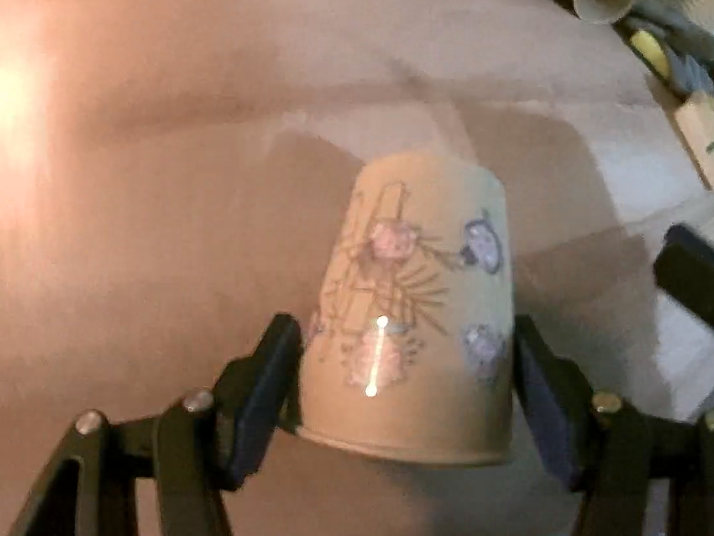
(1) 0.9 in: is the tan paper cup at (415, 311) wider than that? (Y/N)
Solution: Y
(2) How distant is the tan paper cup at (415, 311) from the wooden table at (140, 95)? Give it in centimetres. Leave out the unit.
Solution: 17
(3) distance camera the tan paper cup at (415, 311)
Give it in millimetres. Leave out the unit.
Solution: 90
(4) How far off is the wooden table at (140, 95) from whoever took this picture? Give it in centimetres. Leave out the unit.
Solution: 16
